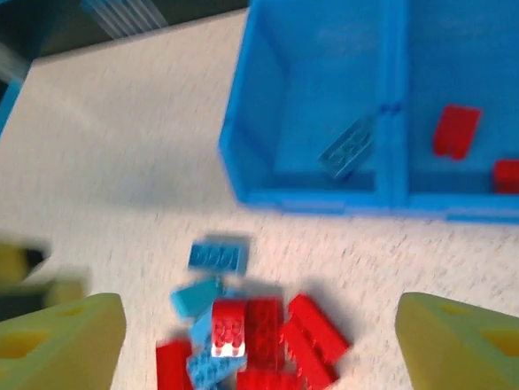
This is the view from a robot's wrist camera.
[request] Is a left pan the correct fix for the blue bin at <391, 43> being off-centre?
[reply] no
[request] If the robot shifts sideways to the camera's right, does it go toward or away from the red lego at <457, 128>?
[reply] toward
